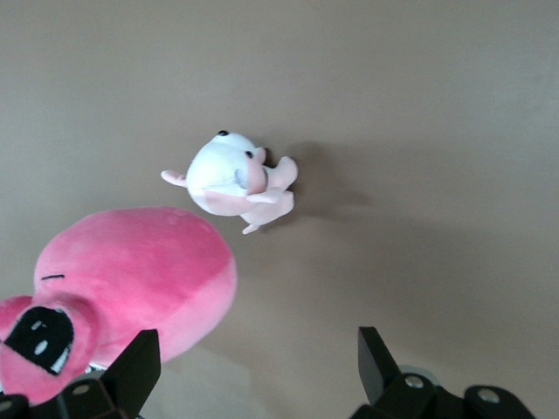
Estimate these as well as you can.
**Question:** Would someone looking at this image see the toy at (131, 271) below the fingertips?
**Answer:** No.

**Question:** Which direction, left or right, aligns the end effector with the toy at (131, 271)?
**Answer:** The toy at (131, 271)? left.

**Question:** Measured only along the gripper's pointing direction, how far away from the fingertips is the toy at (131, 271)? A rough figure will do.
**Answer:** 0.08 m more.

